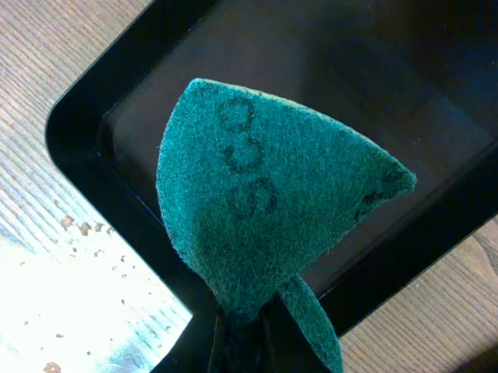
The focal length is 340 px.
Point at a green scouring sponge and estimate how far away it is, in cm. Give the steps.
Position in the image: (260, 197)
Endpoints: (228, 313), (309, 109)
Size in the image = √((309 − 228)² + (313 − 109)²) = 219 px
Actual size ≈ 5.1 cm
Depth = focal length × actual size ÷ size in the image = 340 × 5.1 ÷ 219 = 7.9 cm
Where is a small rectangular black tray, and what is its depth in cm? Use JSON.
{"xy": [489, 123], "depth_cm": 18.9}
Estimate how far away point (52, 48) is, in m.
0.210
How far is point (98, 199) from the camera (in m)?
0.180
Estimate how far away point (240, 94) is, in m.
0.078
